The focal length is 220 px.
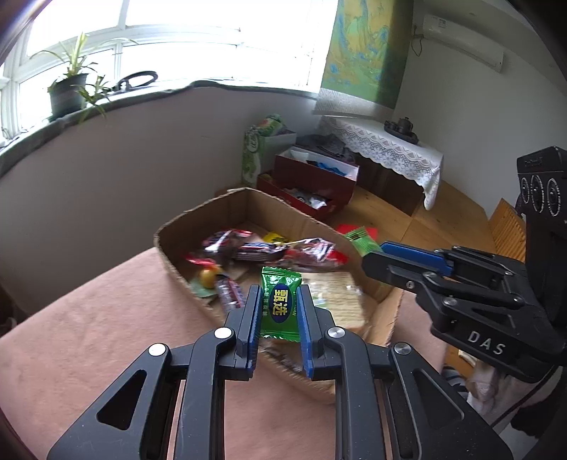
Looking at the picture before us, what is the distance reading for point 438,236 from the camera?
914mm

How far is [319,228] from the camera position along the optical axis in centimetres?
28.1

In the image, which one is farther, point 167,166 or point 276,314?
point 167,166

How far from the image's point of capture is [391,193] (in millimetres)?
1301

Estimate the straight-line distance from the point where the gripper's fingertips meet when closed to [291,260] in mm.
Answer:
130

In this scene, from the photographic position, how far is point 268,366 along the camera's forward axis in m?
0.188

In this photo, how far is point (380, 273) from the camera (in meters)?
0.129

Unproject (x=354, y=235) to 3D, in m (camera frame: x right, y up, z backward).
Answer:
(0.056, 0.000, -0.155)

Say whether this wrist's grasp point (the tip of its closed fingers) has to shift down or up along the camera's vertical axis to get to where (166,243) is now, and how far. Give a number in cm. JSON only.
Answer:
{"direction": "up", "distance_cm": 2.5}

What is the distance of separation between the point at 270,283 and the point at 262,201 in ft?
0.687

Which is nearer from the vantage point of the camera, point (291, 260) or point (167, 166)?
point (291, 260)

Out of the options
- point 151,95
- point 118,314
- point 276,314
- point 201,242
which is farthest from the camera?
point 151,95

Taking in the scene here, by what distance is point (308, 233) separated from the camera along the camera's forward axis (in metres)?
0.294

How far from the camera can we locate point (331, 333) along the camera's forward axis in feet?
0.259

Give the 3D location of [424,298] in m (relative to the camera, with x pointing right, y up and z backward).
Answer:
(0.076, -0.033, -0.093)

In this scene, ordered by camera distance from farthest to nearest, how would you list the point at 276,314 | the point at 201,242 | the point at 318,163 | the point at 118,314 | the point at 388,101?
the point at 388,101, the point at 318,163, the point at 201,242, the point at 118,314, the point at 276,314

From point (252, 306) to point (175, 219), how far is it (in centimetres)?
18.9

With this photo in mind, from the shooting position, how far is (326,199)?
2.617ft

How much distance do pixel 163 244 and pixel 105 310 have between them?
0.391 ft

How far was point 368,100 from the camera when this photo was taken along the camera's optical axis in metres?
1.301

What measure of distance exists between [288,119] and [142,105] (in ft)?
2.220

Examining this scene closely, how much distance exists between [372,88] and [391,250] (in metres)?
1.672

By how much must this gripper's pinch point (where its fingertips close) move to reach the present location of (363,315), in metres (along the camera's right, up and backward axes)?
(0.088, -0.049, -0.076)

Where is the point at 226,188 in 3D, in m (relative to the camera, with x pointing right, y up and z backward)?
(-0.230, 0.205, -0.915)

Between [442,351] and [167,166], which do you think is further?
[167,166]

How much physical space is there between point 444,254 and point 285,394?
0.187m

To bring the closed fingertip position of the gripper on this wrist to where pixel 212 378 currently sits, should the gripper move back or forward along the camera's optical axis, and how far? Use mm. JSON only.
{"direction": "back", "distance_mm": 74}
